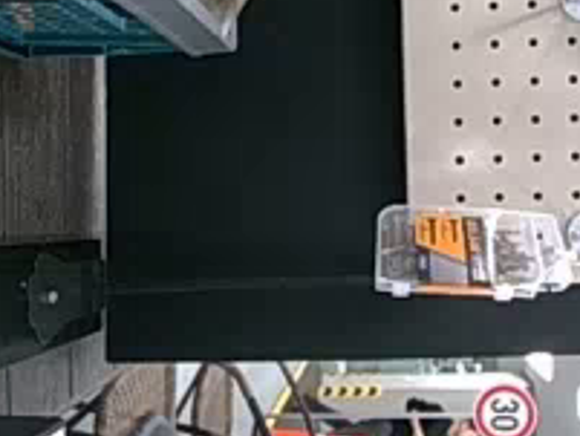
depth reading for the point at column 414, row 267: 38.5 centimeters
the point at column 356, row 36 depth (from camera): 63.0 centimeters
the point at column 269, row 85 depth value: 64.5 centimeters
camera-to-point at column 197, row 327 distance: 65.8 centimeters
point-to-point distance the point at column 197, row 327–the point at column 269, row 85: 25.9 centimeters
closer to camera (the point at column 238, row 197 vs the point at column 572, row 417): the point at column 238, row 197
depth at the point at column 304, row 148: 64.0 centimeters
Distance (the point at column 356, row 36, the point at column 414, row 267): 32.6 centimeters
